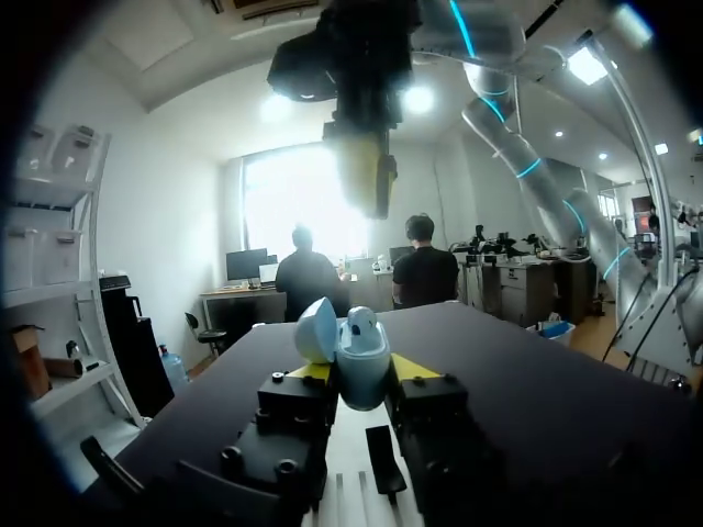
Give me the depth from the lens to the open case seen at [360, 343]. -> 10 cm
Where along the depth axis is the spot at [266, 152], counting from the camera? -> 267 cm
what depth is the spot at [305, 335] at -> 10 cm
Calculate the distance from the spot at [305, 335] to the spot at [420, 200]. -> 302 cm
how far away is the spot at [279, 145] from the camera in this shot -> 258 cm
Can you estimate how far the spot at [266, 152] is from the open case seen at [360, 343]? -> 331 cm
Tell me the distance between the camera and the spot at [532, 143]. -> 240 cm
